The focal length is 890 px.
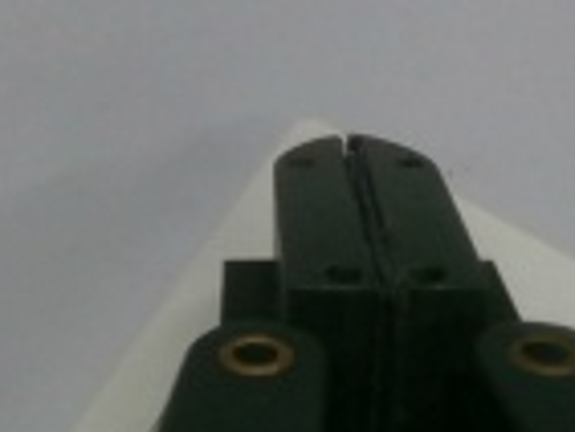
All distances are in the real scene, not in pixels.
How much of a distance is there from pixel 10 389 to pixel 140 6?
0.260ft

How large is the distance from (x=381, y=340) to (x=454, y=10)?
0.385ft

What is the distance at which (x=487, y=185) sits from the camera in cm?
16.3

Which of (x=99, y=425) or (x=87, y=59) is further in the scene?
(x=87, y=59)

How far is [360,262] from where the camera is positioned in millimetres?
85

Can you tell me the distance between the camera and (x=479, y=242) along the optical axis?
12.1 cm

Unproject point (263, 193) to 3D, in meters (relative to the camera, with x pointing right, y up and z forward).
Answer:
(-0.003, 0.003, 0.117)

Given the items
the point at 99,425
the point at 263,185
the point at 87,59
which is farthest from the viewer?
the point at 87,59

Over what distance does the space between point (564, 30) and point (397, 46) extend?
37 millimetres

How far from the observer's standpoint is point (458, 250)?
0.285ft

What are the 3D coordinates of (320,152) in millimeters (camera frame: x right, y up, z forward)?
(4, 8, 111)

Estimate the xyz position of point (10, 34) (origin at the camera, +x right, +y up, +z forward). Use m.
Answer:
(-0.053, 0.035, 0.165)

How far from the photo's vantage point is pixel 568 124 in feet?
0.564

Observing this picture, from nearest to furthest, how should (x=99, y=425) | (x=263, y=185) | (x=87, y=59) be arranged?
1. (x=99, y=425)
2. (x=263, y=185)
3. (x=87, y=59)

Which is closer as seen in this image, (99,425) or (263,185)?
(99,425)

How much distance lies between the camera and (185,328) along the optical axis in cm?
9.5

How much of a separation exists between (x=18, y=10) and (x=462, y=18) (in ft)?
0.293

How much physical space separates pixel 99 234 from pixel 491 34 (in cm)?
9.0

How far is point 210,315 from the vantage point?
96 mm

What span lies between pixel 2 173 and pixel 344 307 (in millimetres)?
90

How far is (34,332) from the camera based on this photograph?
0.454ft

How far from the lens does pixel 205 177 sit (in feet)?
0.511
